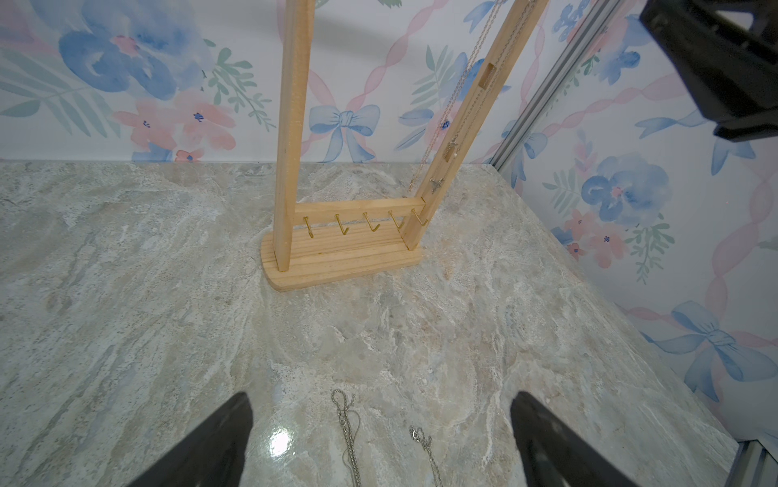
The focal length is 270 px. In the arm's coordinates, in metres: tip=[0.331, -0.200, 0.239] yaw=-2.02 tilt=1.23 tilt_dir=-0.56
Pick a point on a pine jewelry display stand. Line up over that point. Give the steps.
Pine jewelry display stand: pixel (312, 254)
Where the gripper would land: (308, 471)
Offset right in the image ≈ -0.038 m
Offset up in the image ≈ 0.227 m
Image right, in the arm's axes = (cos(yaw), sin(yaw)) = (cos(-2.02), sin(-2.02)) = (-0.434, -0.901)
Image up, in the arm's axes = (-sin(yaw), cos(yaw)) = (0.901, -0.434)
Move = offset right · image right + offset up · image up = -0.038 · (-0.434, -0.901) + 0.227 · (0.901, -0.434) = (0.221, -0.064) m
Target = tip + move = (0.331, -0.200) + (0.221, -0.064) = (0.552, -0.264) m
Length of the move = √(0.221² + (-0.064)²) = 0.230 m
Already lined up (within 0.02 m)? 0.230 ≥ 0.02, so no
